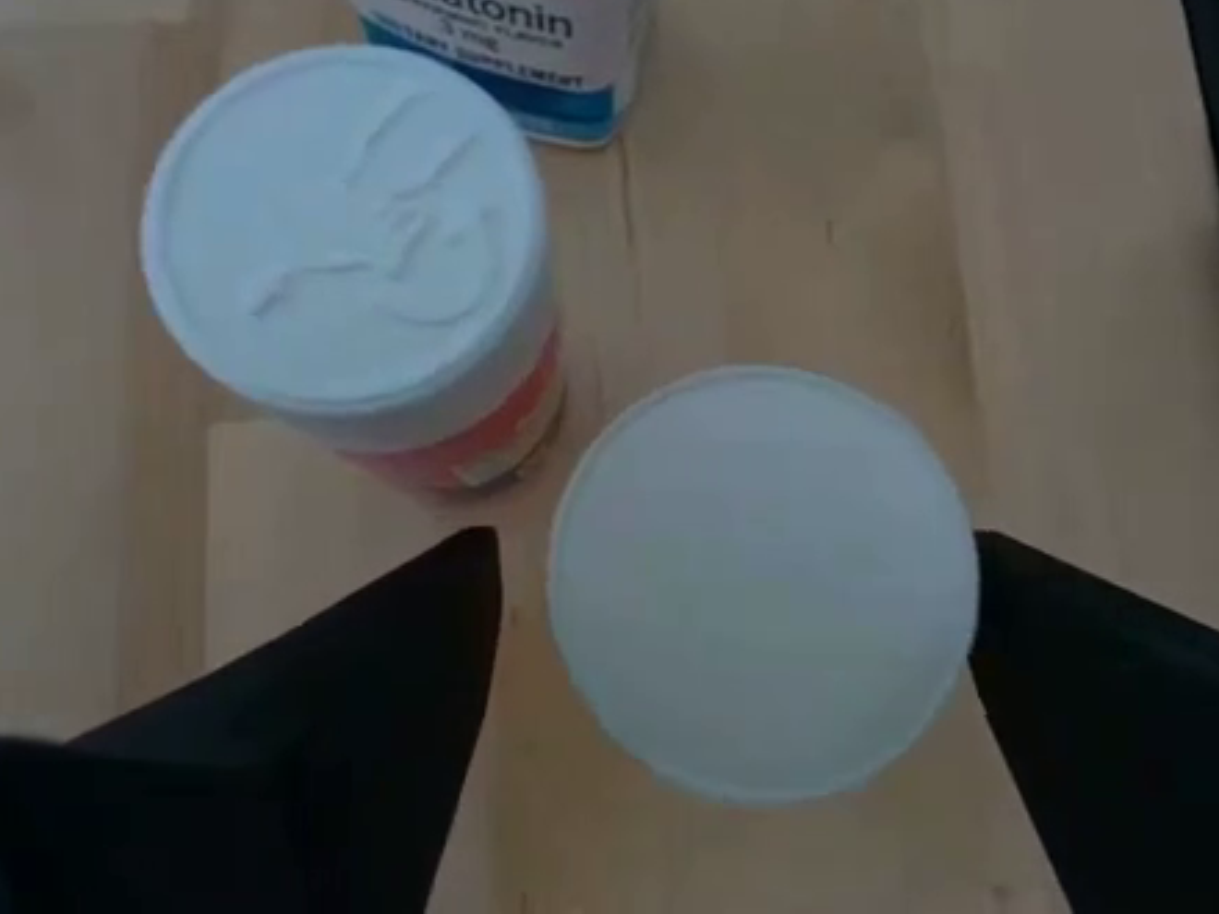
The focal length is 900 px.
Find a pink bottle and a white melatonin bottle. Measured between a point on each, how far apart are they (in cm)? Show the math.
Pink bottle: pixel (350, 247), depth ≈ 8.3 cm
White melatonin bottle: pixel (497, 18), depth ≈ 13.5 cm
Gap in the image plane ≈ 4.5 cm
Depth gap = 13.5 - 8.3 = 5.2 cm
Distance = √(gap in the image plane² + depth gap²) = √(4.5² + 5.2²) = 6.9 cm
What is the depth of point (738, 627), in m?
0.091
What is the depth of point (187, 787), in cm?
4.6
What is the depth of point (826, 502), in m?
0.093
